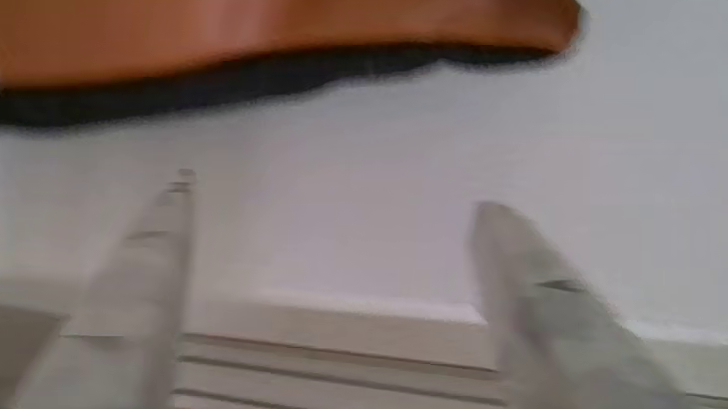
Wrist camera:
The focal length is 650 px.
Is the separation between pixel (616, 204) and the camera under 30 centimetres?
Yes.
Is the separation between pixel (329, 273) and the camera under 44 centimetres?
Yes.
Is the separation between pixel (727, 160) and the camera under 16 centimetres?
No.
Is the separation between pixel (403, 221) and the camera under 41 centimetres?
Yes.
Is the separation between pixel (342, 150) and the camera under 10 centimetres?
No.
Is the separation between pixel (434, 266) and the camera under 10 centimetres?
No.
